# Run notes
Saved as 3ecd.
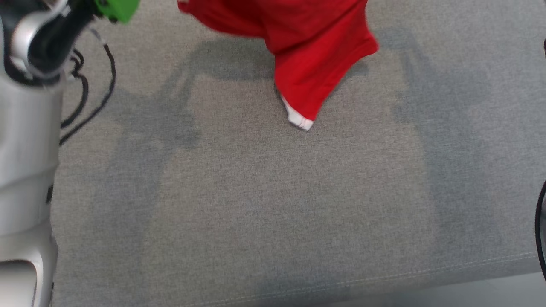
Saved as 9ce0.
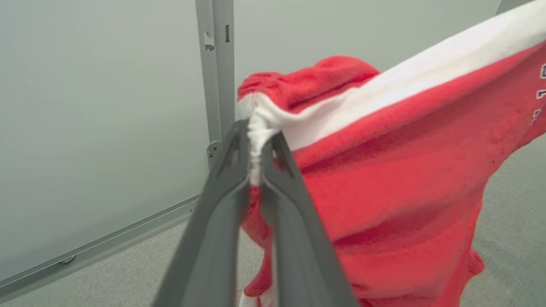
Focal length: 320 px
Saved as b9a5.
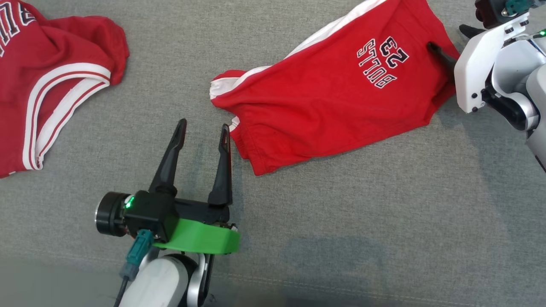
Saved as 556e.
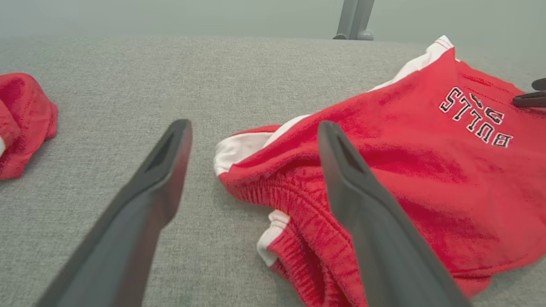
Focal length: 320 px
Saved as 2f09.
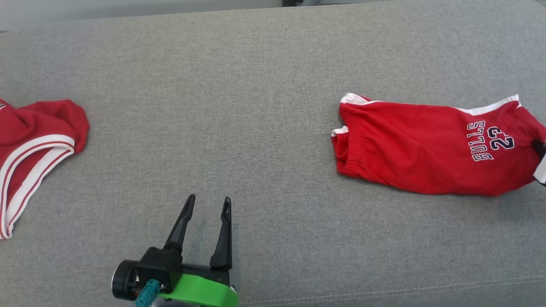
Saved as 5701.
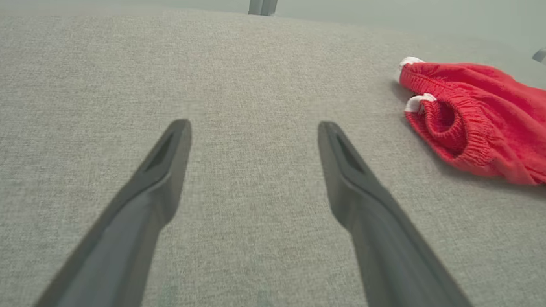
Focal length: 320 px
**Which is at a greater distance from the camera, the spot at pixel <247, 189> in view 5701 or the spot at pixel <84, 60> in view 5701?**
the spot at pixel <84, 60> in view 5701

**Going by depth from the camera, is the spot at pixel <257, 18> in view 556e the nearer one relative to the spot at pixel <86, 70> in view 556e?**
nope

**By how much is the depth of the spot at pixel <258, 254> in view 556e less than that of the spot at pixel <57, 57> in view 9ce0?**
9.3 in

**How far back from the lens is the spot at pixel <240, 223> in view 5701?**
7.5 in

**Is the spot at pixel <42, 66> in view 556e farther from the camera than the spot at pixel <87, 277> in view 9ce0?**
nope

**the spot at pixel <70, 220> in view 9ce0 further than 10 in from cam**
yep

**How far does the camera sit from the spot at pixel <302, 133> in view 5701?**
9.9 in

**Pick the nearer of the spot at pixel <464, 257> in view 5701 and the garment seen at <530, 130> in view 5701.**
the spot at pixel <464, 257> in view 5701

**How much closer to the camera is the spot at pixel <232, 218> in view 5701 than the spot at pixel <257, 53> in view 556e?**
5.9 in

